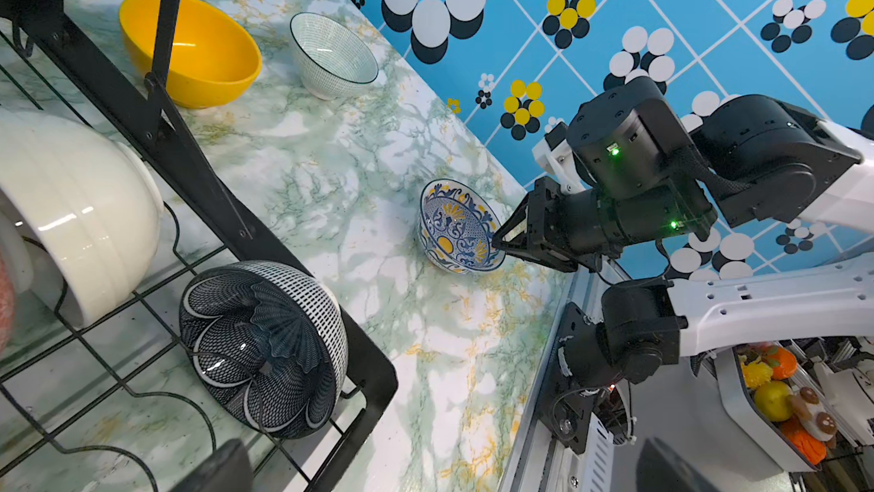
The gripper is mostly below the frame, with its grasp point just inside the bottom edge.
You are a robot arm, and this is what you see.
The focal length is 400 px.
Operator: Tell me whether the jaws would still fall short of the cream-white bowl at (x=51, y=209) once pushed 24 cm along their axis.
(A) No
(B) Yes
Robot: A
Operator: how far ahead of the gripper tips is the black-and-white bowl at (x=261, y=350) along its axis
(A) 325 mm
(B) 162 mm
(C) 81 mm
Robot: B
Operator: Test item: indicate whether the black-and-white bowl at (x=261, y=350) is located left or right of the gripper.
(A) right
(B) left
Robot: B
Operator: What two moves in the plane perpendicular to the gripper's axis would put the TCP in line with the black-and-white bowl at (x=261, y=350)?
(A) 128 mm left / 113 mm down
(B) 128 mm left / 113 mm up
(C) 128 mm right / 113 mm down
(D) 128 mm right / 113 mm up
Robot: A
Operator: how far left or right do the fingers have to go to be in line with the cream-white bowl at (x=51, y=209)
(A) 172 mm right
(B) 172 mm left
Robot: B
